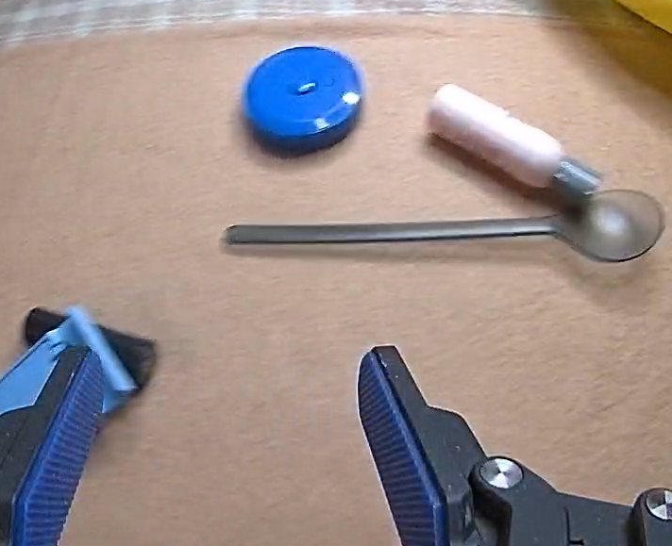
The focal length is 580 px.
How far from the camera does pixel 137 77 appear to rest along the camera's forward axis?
0.845ft

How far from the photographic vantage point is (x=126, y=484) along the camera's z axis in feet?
0.60

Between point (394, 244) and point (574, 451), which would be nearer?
point (574, 451)

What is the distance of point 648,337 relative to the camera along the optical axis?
19.0 cm

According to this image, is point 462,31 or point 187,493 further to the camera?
point 462,31

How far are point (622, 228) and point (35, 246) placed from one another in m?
0.23

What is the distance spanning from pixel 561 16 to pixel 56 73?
0.855 feet

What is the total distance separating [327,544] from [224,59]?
8.31 inches

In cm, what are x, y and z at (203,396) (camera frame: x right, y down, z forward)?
(-4.5, 4.4, 19.6)

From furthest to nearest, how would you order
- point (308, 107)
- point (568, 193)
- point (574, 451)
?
point (308, 107), point (568, 193), point (574, 451)

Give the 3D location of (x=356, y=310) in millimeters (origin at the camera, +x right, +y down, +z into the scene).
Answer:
(7, 13, 204)

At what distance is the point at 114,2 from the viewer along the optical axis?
0.29 m

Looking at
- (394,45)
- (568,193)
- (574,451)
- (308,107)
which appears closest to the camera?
(574,451)

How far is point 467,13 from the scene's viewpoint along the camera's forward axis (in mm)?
257

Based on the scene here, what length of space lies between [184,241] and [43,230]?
67 millimetres

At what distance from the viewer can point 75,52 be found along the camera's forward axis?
0.886 ft

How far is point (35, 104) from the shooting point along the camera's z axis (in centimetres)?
25.8

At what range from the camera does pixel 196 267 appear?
0.707 feet

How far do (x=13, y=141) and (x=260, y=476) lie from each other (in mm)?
198

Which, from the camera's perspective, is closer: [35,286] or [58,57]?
[35,286]

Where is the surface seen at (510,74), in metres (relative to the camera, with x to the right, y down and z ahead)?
(0.080, -0.085, 0.240)

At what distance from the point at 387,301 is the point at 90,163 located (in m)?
0.14

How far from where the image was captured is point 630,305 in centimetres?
19.6
